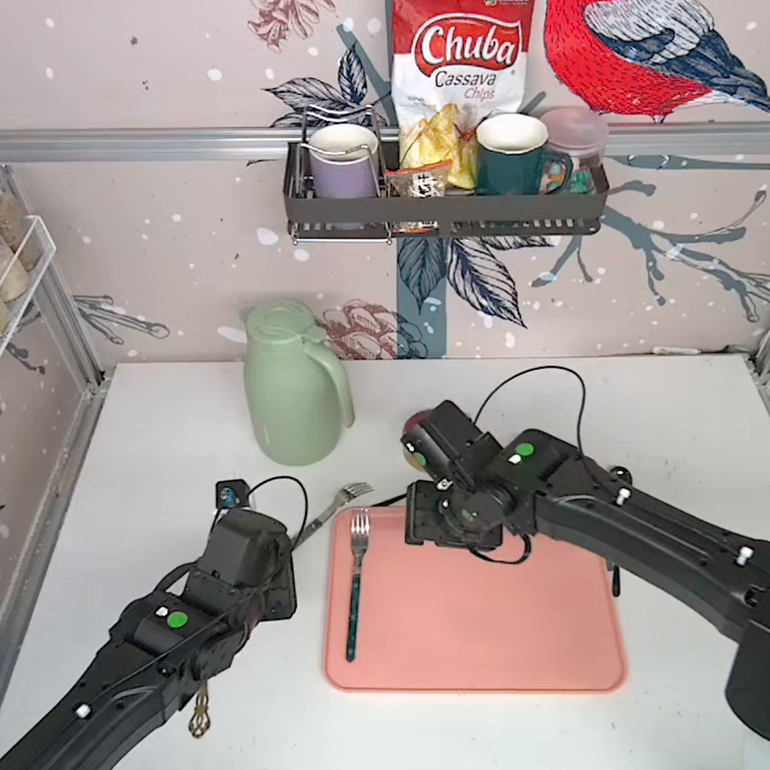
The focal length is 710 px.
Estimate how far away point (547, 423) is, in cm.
117.1
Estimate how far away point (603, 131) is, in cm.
86.2
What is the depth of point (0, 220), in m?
0.858
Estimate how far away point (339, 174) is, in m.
0.831
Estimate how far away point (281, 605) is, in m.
0.734
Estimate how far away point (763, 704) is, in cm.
49.9
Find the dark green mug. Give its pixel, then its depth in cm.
(514, 159), 84.1 cm
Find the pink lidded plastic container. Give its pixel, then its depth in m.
(583, 134), 0.861 m
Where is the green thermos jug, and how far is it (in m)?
(296, 384), 0.967 m
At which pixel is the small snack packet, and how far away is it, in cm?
(431, 180), 85.9 cm
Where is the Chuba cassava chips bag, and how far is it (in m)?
(464, 49), 0.806 m
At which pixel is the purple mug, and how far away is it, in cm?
(342, 157), 81.0 cm
